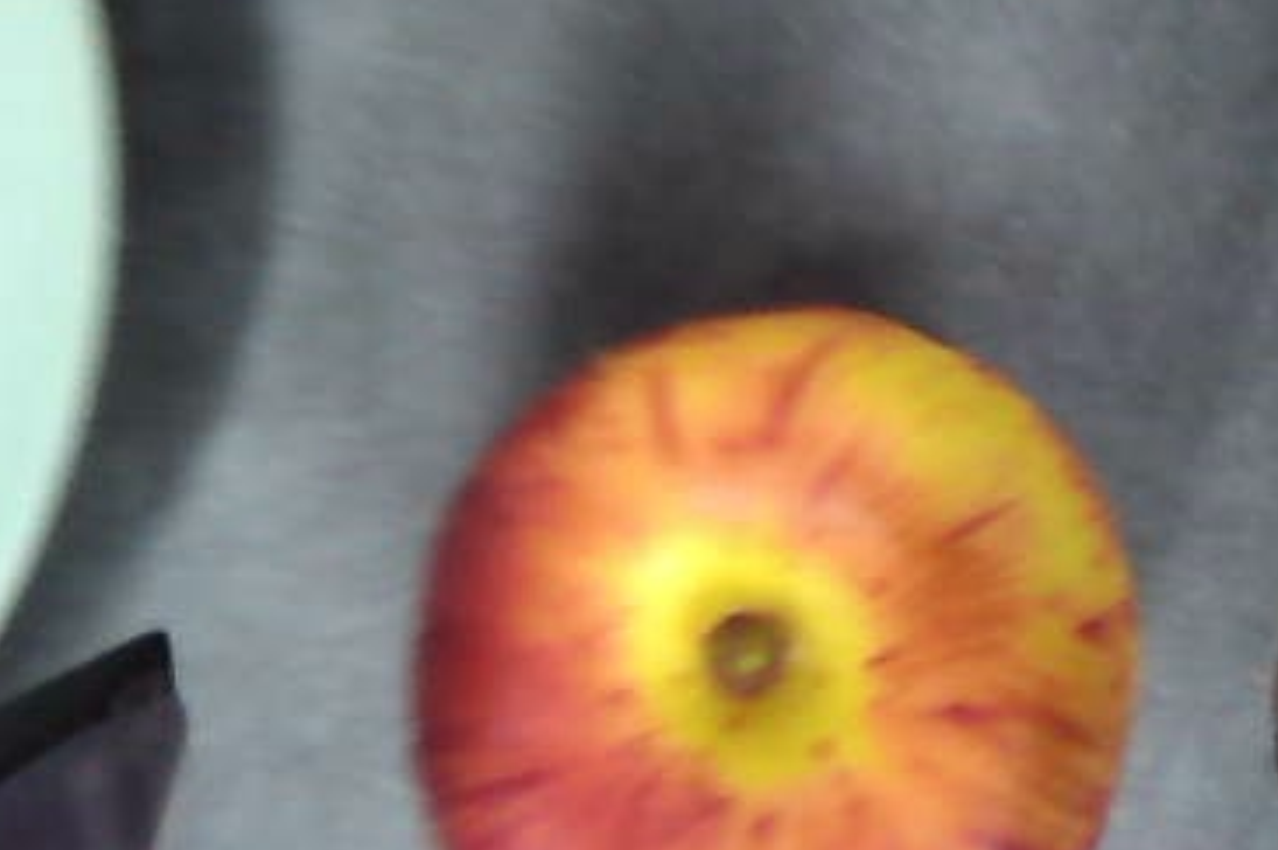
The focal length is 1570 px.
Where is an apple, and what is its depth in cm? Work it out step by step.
Location: (775, 669)
Edge pixels: (418, 682), (1132, 682)
Span in the image = 1132 - 418 = 714 px
True span ≈ 6.5 cm
Distance = focal length * true span / span in the image = 1570 * 6.5 / 714 = 14.3 cm
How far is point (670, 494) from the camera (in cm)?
13.9
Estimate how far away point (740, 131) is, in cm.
20.1
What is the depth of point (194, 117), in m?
0.202
